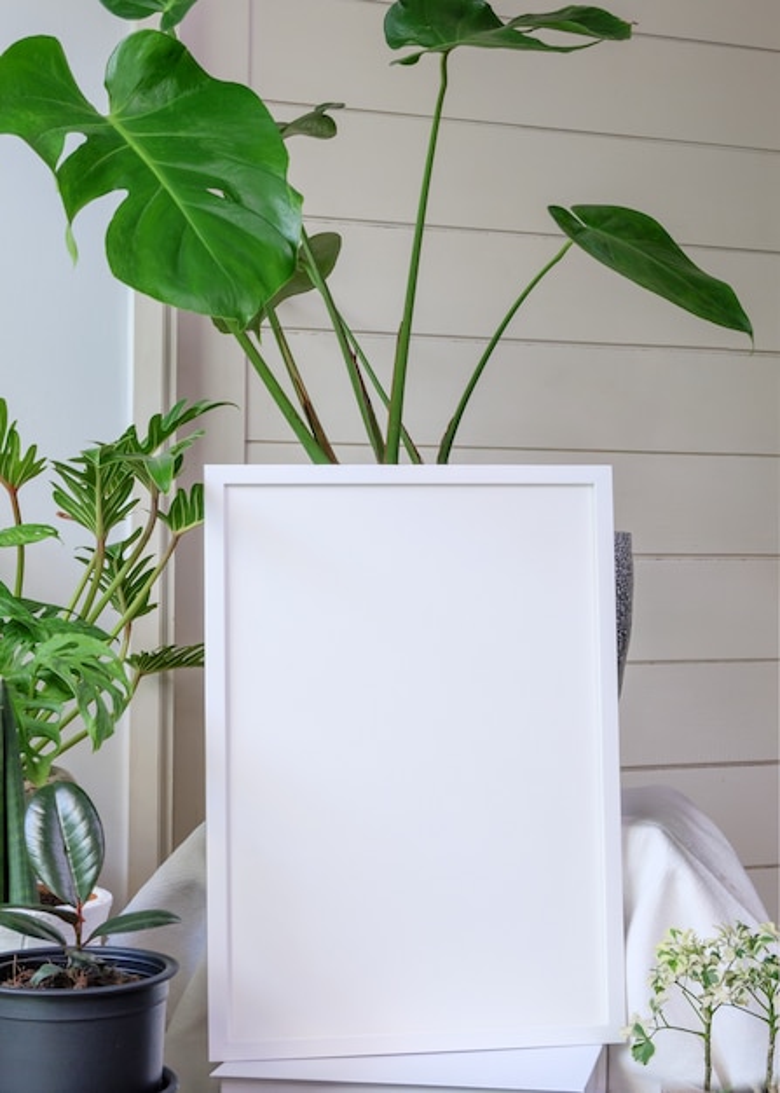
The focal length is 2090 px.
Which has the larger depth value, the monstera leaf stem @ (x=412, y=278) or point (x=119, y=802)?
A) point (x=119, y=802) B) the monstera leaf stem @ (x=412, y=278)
A) point (x=119, y=802)
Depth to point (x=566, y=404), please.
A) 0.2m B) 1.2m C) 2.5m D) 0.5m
C) 2.5m
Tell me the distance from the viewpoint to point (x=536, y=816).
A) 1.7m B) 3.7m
A) 1.7m
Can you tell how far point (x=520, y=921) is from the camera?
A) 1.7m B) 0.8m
A) 1.7m
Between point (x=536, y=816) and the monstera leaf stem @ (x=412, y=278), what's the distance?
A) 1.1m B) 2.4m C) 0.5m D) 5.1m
C) 0.5m
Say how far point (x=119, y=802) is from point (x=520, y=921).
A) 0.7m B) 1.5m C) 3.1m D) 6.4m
A) 0.7m
